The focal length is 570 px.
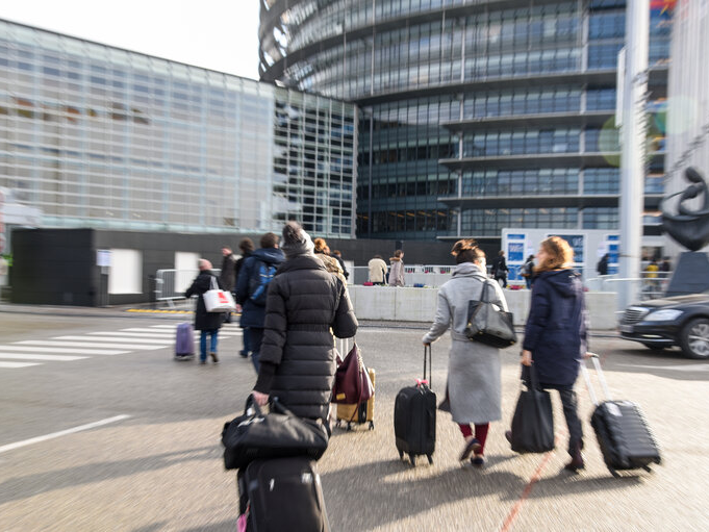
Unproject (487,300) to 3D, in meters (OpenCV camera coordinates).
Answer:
(1.07, 0.28, 4.56)

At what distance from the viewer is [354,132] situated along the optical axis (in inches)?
2024

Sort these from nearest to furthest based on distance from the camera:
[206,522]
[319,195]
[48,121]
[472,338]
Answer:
[206,522], [472,338], [48,121], [319,195]

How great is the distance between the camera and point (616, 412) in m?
4.38

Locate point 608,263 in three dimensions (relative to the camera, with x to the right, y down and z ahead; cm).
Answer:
(1138, -9, 2533)

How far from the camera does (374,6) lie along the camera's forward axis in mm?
52978

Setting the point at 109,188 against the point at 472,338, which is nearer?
the point at 472,338

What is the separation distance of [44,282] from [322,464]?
20.5 metres

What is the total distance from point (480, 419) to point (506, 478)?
1.55 ft

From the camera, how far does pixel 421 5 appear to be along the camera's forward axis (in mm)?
50289

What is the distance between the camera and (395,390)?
292 inches

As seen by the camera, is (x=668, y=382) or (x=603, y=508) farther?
(x=668, y=382)

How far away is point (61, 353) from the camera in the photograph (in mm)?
10633

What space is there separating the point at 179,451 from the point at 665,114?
4640 cm

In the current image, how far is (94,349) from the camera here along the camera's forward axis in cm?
1114

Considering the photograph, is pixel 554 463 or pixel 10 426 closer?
pixel 554 463

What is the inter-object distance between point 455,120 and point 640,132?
34.3m

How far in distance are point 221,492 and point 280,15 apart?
66.9 metres

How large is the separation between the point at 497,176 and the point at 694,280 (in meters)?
36.3

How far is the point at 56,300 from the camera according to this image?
21.4m

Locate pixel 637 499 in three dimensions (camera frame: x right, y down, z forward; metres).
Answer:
(1.97, 1.62, 3.93)

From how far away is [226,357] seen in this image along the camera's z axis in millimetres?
10311

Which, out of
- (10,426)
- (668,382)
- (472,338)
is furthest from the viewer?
(668,382)
